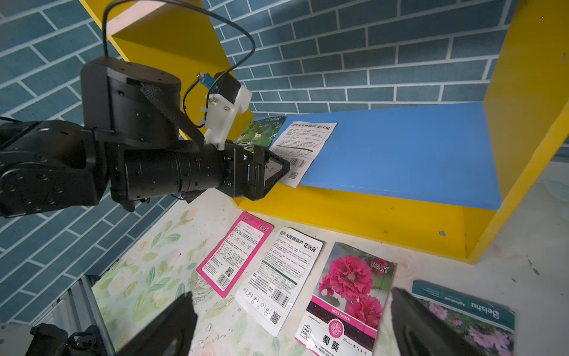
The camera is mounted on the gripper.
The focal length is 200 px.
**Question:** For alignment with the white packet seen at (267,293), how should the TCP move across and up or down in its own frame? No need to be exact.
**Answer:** Left by 4 centimeters, then down by 26 centimeters

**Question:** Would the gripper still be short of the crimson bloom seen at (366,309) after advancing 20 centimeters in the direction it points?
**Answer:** No

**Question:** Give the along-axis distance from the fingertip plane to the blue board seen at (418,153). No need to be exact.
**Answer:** 23 centimeters

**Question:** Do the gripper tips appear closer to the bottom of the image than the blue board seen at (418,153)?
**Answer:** Yes

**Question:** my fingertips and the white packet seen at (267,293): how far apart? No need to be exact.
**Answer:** 33 centimeters

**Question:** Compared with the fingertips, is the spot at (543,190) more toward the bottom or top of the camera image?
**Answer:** Top

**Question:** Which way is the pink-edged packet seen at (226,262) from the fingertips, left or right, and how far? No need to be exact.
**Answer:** Left by 14 centimeters

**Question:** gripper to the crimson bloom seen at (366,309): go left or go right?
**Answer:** Right

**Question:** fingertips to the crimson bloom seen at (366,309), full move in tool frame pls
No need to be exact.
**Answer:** Right by 13 centimeters, then down by 22 centimeters, then forward by 14 centimeters

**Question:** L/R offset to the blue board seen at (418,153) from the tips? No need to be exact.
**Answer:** Right by 20 centimeters

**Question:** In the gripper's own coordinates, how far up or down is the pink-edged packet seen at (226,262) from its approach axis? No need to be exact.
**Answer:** Down by 27 centimeters

